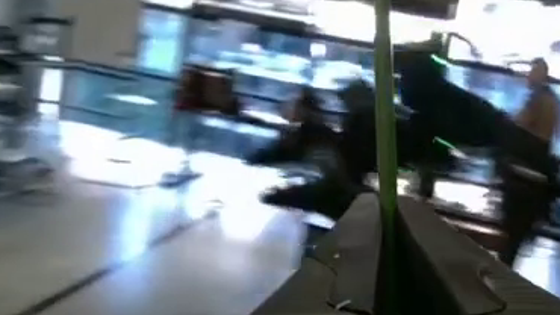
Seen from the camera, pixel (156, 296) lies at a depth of 276 cm.
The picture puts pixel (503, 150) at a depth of 56 cm.
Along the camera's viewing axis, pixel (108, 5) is 523 cm out.
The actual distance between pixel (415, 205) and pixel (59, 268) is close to 314 cm.
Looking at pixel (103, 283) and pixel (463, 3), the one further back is pixel (463, 3).
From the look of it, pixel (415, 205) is 10 cm from the camera.
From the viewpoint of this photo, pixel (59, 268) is 292 cm away.
